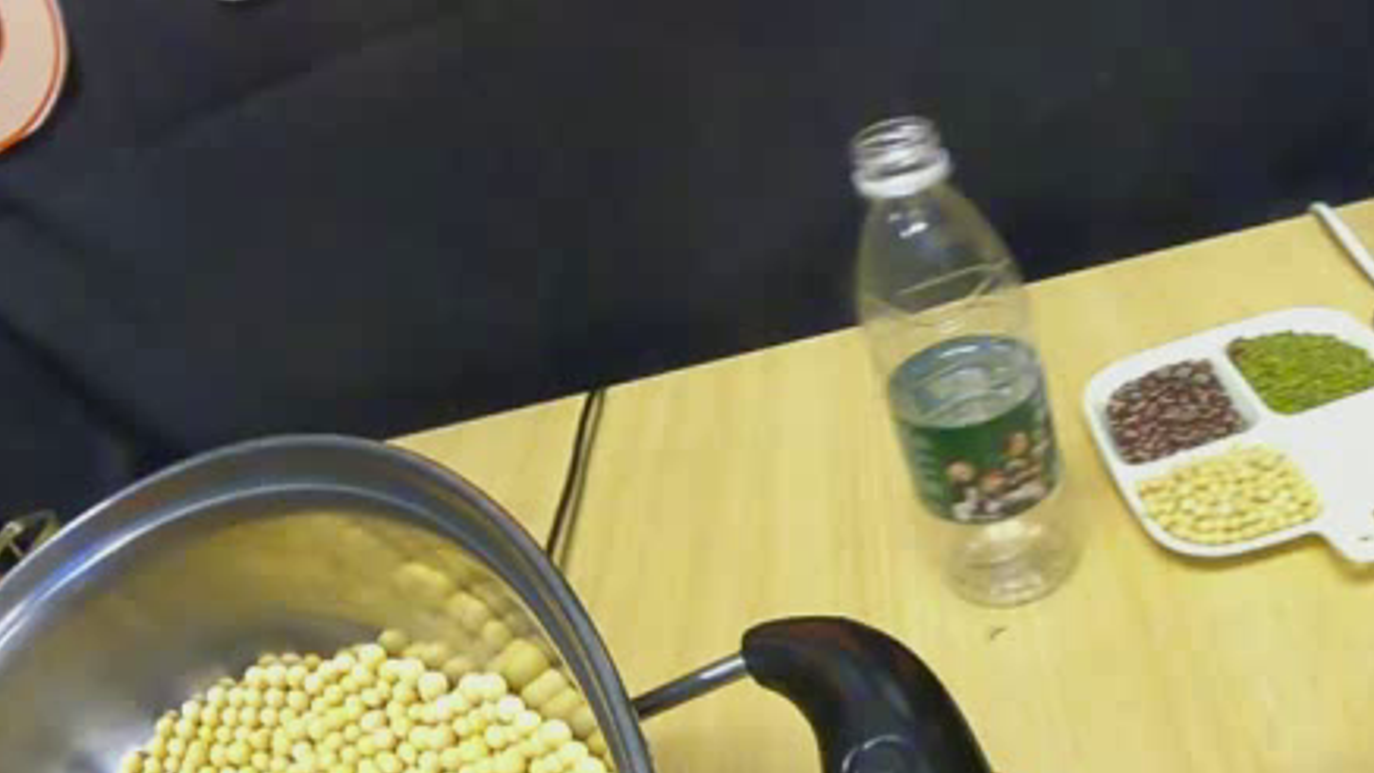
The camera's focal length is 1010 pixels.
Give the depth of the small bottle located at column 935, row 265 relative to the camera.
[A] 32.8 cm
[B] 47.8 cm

A

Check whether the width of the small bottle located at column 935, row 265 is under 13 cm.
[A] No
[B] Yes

B

